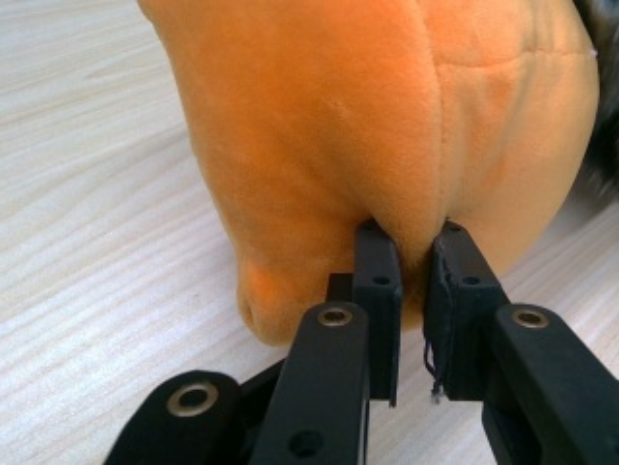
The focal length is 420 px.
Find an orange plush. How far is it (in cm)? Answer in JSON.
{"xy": [395, 111], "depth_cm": 9.5}
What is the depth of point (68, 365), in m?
0.138
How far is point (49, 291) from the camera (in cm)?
15.0
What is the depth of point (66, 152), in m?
0.183
